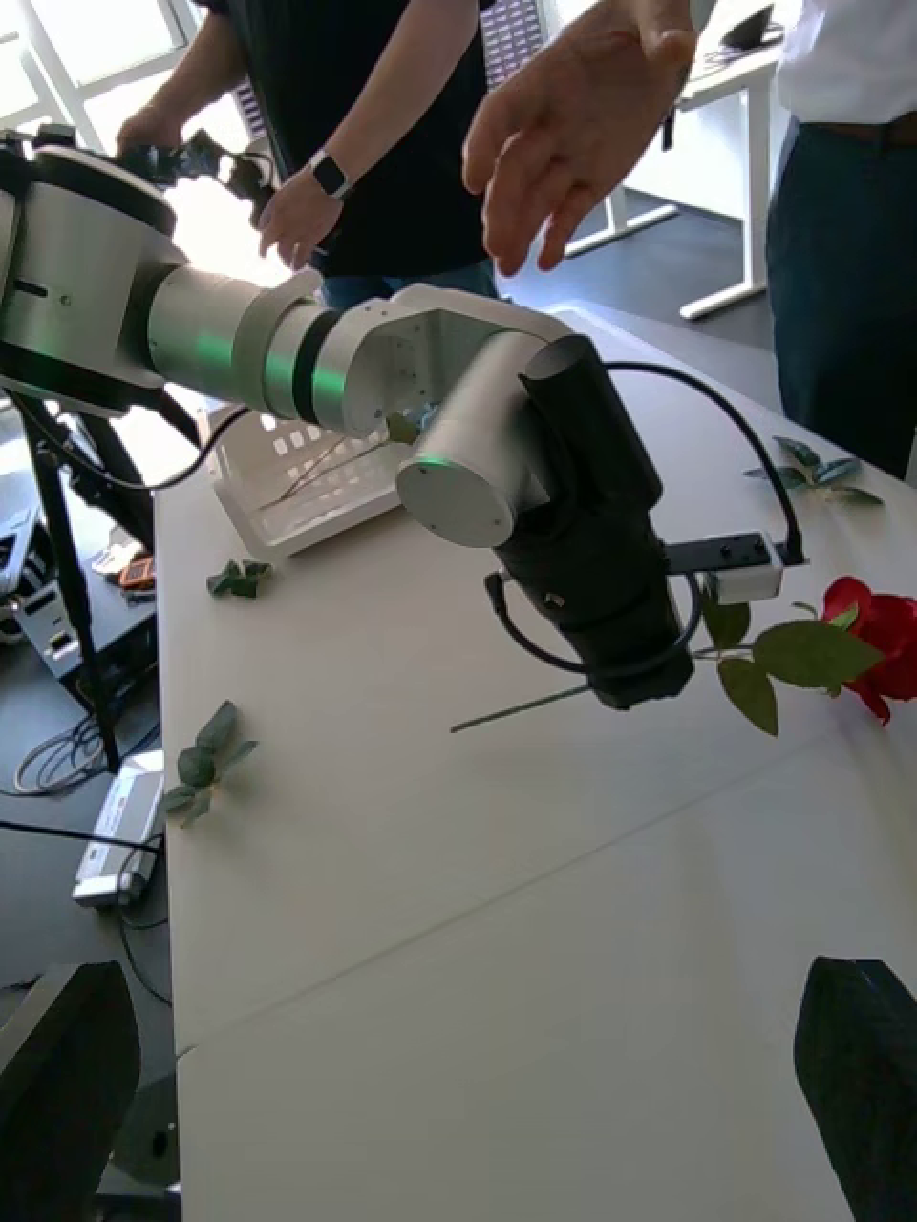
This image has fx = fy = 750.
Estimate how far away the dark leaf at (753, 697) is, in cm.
49.4
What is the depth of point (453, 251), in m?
1.230
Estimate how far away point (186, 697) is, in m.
0.746
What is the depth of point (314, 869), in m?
0.559
